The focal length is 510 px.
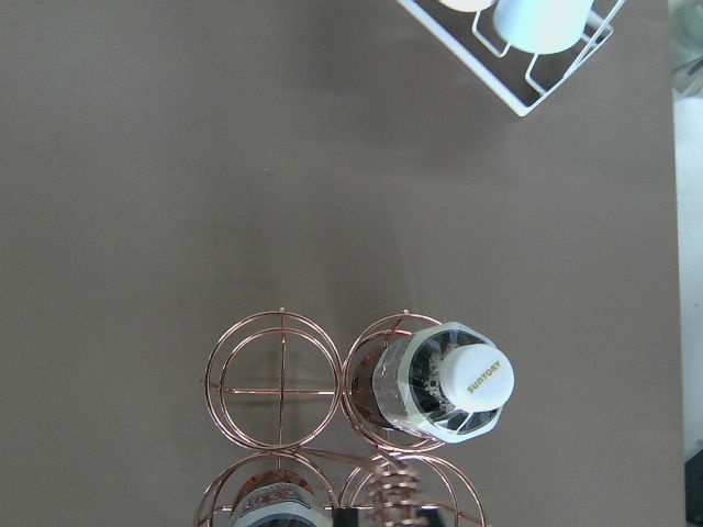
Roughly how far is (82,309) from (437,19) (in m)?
0.45

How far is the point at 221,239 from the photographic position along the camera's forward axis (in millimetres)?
480

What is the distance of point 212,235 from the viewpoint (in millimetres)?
481

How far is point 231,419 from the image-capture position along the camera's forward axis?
0.45 m

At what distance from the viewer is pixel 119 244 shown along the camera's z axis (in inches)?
18.92

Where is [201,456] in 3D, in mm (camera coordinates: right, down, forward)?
(-131, 166, 446)

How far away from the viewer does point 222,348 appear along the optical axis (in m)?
0.46

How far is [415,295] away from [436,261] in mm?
38

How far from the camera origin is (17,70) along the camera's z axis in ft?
1.69

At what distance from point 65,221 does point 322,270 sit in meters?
0.25

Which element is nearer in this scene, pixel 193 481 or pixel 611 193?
pixel 193 481

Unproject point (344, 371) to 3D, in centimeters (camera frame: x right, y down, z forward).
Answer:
(-0.7, 9.4, 45.5)

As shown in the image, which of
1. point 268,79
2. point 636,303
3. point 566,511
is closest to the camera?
point 566,511

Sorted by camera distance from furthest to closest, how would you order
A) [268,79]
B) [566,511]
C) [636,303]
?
[268,79] > [636,303] > [566,511]

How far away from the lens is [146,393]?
45.6 cm

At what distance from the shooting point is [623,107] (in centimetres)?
49.9

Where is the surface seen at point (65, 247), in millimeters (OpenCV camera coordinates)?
(-270, -18, 481)

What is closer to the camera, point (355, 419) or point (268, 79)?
point (355, 419)

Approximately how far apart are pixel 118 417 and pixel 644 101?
1.897 feet

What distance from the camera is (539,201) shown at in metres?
0.48

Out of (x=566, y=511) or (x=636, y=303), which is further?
(x=636, y=303)

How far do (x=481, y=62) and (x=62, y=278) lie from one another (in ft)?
1.49

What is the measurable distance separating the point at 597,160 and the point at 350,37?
0.27 m
